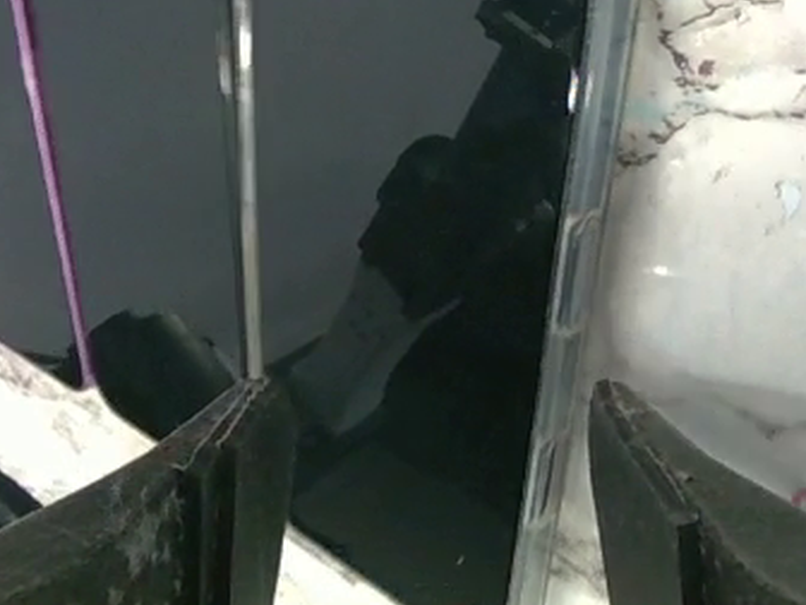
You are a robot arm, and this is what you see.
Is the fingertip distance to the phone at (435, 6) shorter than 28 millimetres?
no
